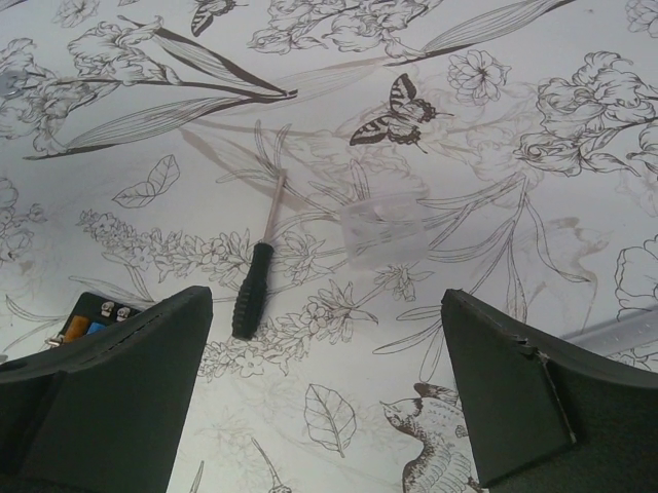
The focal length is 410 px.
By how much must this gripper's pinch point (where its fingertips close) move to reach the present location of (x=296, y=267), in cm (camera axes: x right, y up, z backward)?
(-2.2, 0.3, -16.6)

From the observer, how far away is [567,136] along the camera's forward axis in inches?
12.97

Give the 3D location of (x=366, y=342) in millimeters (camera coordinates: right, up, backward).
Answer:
(24, -67, -287)

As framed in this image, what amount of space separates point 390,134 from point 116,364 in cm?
31.1

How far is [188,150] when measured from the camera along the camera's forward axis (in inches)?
14.57

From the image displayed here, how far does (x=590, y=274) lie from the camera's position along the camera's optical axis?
28.6 cm

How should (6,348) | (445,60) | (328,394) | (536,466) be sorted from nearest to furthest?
(536,466), (328,394), (6,348), (445,60)

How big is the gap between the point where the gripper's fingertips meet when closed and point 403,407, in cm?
15.8

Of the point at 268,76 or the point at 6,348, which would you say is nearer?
the point at 6,348

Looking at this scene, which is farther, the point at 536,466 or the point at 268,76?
the point at 268,76

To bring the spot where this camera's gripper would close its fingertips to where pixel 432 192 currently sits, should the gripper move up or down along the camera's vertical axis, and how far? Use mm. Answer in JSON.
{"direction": "up", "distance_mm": 63}

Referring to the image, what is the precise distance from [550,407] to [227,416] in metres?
0.246

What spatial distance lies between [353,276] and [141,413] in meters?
0.223

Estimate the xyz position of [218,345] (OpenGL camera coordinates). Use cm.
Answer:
(-8.4, -7.2, -29.9)

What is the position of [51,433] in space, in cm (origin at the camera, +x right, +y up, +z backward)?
(-4.3, -2.9, -6.2)

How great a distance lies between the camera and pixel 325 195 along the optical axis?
1.100 ft

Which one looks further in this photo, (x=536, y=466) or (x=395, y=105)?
(x=395, y=105)

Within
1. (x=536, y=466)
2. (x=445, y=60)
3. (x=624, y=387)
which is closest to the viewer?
(x=624, y=387)

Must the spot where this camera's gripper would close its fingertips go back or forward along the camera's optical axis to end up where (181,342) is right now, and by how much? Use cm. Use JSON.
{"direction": "back", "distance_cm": 3.2}

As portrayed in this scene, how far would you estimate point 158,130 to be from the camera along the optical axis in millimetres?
383

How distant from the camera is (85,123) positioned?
15.69 inches

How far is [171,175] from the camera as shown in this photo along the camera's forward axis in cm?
36.2

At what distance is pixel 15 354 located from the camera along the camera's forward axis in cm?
31.6

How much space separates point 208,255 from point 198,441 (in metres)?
0.138

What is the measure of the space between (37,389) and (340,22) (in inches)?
17.09

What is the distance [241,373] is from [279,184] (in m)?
0.155

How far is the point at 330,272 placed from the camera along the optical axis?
1.017ft
